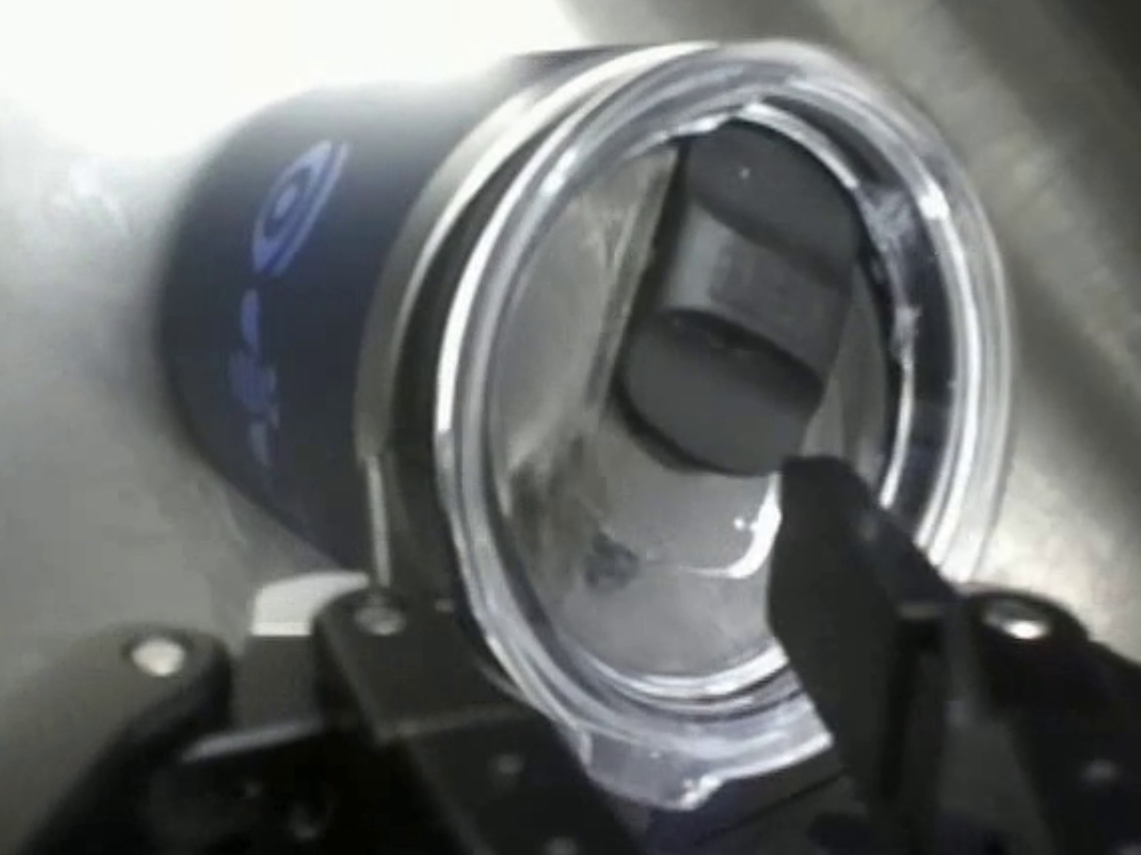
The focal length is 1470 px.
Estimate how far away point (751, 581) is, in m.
0.18
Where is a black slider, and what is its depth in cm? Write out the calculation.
Position in the image: (735, 321)
Edges: (693, 467), (791, 143)
Apparent size = √((791 - 693)² + (467 - 143)²) = 338 px
Physical size ≈ 4.0 cm
Depth = focal length × physical size / apparent size = 1470 × 4.0 / 338 = 17.4 cm
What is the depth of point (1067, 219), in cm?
32.6
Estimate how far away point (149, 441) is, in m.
0.26
